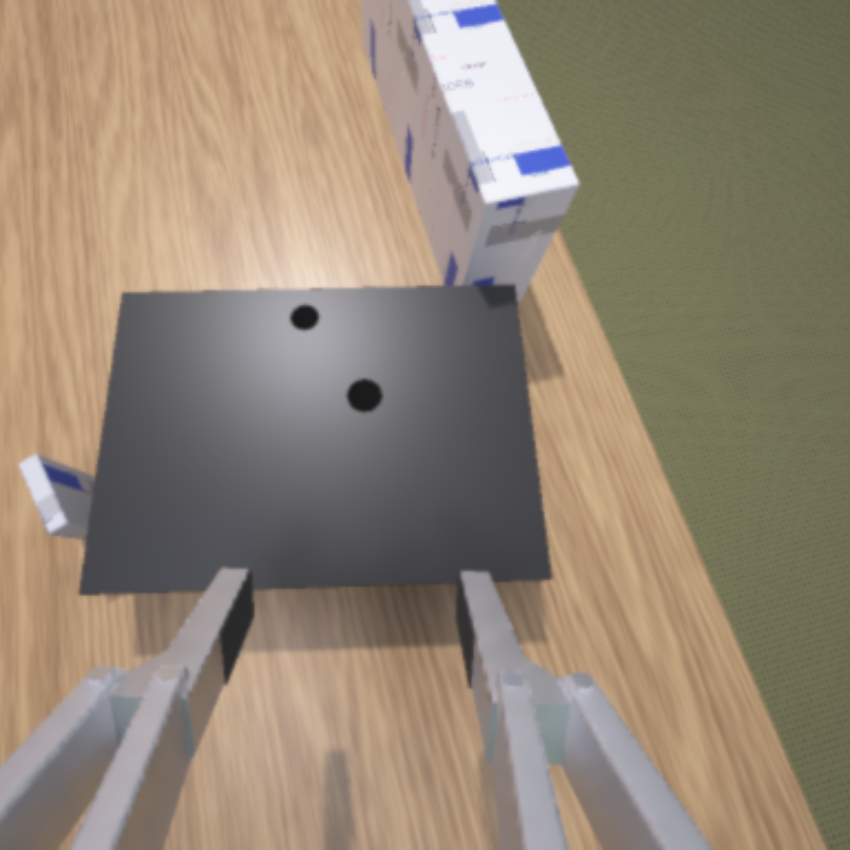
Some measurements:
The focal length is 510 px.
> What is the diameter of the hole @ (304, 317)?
16 mm.
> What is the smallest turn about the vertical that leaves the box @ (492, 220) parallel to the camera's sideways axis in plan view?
74 degrees.
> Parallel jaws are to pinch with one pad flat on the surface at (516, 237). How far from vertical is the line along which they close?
90 degrees.
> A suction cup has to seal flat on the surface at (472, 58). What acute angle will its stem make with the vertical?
0 degrees.
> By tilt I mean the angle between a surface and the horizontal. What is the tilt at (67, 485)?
90 degrees.
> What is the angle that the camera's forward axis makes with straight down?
18 degrees.
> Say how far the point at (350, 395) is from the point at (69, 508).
151 mm.
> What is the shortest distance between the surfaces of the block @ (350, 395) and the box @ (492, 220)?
11 mm.
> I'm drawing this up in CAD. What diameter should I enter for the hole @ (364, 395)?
19 mm.
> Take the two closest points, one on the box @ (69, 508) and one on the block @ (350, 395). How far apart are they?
9 mm.
